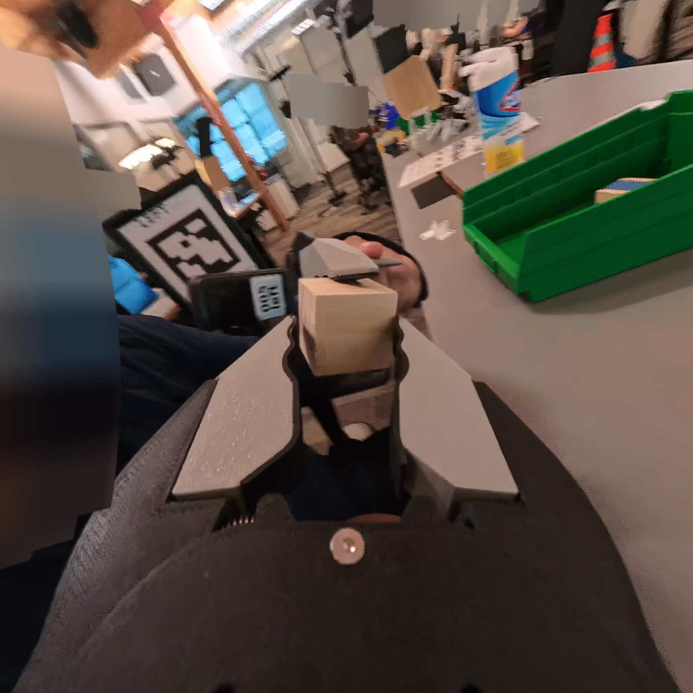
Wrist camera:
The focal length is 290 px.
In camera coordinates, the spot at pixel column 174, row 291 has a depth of 70.4 cm.
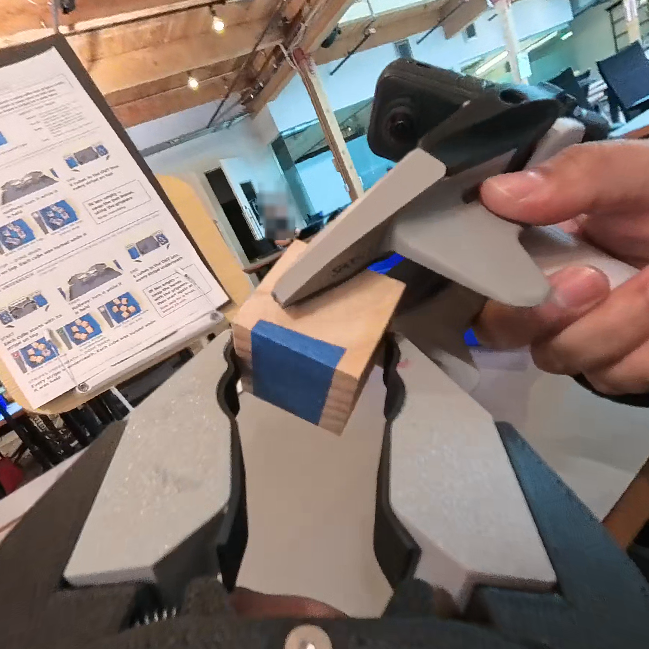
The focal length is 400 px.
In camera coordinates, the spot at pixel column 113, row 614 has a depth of 5.1 cm.
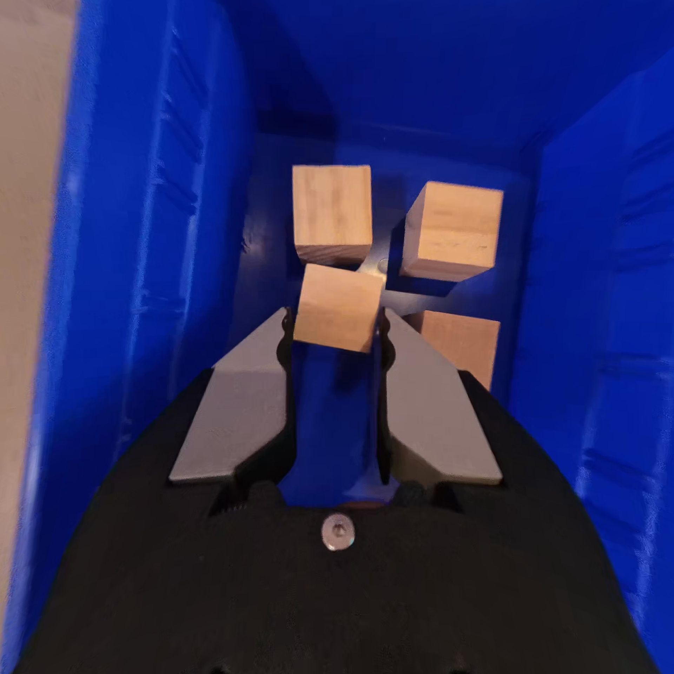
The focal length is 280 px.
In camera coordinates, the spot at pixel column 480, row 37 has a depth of 12.2 cm.
